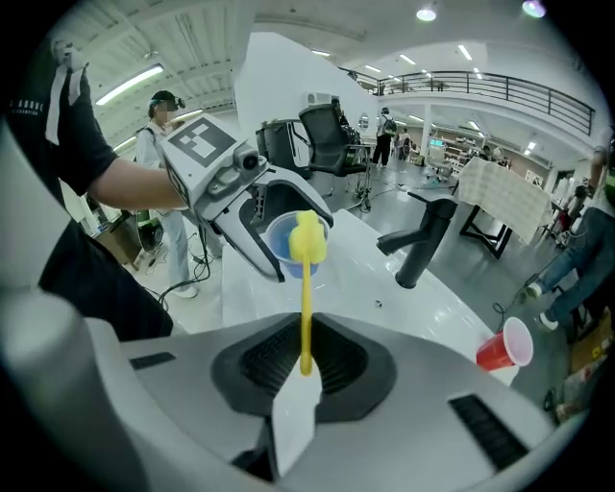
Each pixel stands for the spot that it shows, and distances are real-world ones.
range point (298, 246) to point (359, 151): 147.6 centimetres
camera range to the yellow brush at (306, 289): 12.3 centimetres
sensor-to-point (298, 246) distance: 13.8 centimetres
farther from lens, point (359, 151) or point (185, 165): point (359, 151)
